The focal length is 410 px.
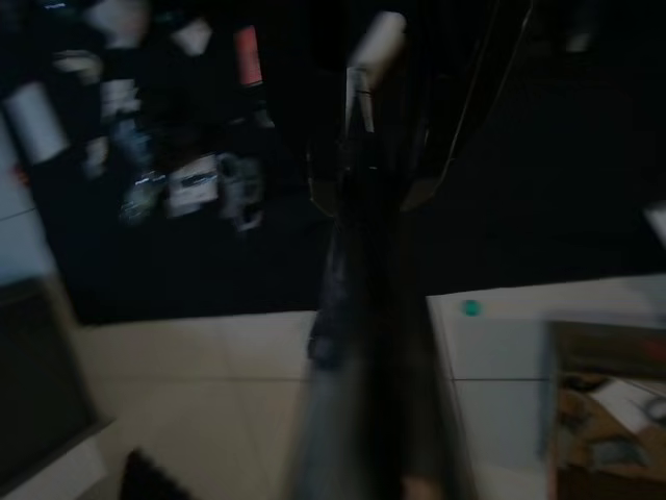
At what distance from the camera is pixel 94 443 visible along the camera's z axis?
1031 millimetres

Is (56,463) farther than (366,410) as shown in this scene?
Yes

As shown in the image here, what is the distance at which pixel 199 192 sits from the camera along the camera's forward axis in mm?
769

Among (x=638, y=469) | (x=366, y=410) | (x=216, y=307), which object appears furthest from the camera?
(x=216, y=307)

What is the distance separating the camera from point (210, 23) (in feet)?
2.26

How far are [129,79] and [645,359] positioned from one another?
94.2 centimetres

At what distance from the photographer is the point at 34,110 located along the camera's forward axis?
904 millimetres

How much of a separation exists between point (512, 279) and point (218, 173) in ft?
1.74

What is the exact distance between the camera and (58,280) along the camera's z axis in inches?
40.20

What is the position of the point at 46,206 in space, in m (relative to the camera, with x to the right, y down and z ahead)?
(-0.678, -0.116, 0.971)

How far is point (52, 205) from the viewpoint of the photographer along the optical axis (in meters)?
0.96

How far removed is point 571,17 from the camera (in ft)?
1.68

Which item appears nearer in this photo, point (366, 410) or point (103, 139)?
point (366, 410)

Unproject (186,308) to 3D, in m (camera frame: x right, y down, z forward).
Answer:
(-0.312, 0.113, 0.881)

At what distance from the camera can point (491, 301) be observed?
64.6cm

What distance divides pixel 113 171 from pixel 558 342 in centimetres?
87.2

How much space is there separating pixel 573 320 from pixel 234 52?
681 mm

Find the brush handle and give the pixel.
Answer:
[381,40]
